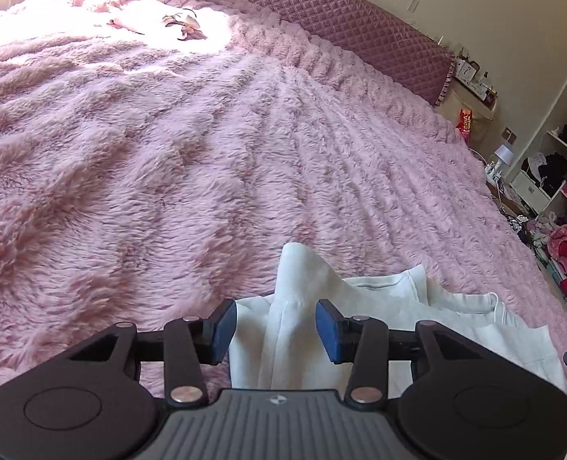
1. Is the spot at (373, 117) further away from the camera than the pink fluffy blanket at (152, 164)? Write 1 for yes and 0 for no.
1
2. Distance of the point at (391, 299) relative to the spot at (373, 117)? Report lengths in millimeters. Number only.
897
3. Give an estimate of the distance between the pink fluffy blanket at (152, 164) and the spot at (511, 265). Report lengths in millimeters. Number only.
699
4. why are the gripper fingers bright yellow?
they're not yellow, the gripper fingers are black.
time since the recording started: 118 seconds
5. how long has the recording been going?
it's been going for 118 seconds.
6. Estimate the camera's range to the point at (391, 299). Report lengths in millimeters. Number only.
253
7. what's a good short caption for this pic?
gripper over white fabric on a fluffy bed
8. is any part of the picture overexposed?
yeah, the top left looks washed out by bright light.
